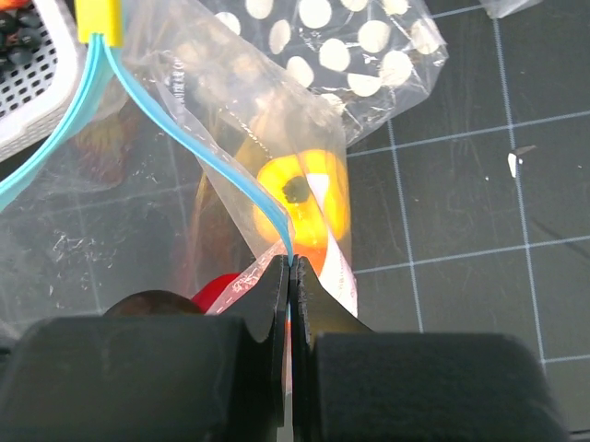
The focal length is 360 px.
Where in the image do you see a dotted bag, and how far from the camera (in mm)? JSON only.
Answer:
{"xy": [341, 47], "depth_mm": 318}

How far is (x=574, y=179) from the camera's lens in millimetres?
318

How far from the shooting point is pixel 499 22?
316 mm

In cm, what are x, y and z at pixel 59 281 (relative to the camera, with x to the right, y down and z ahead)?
(-24.7, 6.3, 37.2)

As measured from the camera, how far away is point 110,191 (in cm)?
36.1

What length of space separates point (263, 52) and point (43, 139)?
9.26 inches

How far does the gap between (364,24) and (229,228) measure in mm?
223

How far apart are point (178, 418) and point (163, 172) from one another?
353mm

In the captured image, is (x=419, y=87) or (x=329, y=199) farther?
(x=419, y=87)

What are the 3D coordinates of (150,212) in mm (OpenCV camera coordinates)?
(-145, -8, 358)

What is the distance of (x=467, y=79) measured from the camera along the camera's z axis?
322mm

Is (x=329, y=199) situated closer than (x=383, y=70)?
Yes

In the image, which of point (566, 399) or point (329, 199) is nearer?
point (329, 199)

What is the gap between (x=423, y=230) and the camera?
0.334 meters

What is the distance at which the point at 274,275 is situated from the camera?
11.6 centimetres

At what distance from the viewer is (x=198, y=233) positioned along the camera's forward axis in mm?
355

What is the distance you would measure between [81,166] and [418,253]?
1.124ft

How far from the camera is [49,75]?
0.354 m
